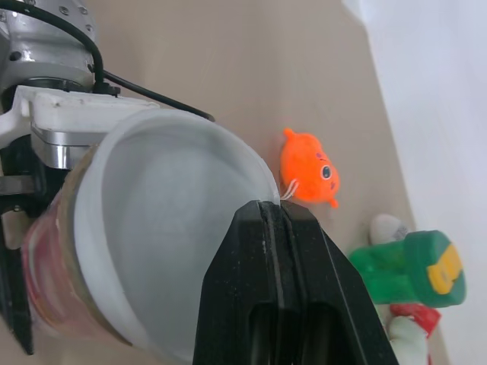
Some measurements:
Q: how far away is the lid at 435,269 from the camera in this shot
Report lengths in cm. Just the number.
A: 30.2
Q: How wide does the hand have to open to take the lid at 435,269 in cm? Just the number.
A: 5.9
